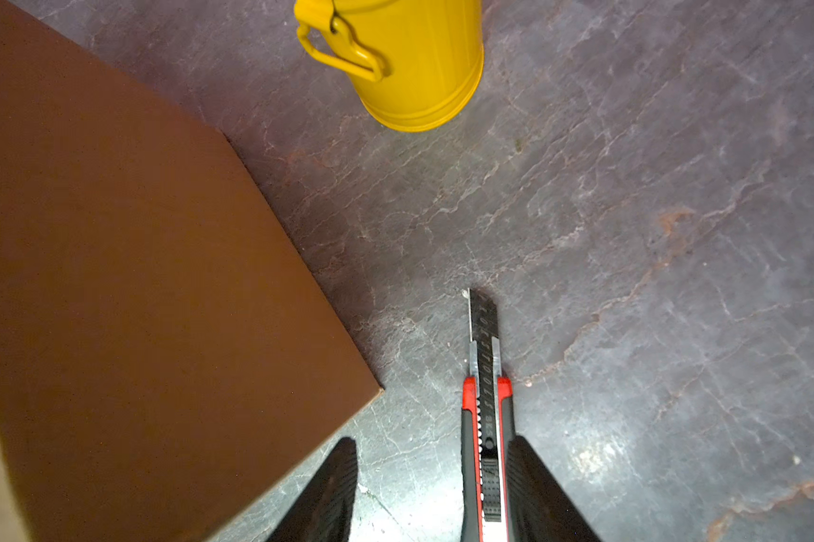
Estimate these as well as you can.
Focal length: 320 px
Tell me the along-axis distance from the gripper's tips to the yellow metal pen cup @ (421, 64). 0.130 m
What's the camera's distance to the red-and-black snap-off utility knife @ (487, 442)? 0.189 m
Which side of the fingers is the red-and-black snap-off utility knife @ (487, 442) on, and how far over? Right: 0.038 m
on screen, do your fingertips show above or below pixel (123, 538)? Above
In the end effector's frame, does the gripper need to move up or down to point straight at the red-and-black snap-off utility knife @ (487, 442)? Down
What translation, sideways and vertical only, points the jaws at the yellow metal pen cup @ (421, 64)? Left: 0.000 m / up: 0.104 m
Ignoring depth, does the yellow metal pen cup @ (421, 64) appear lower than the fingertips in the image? No
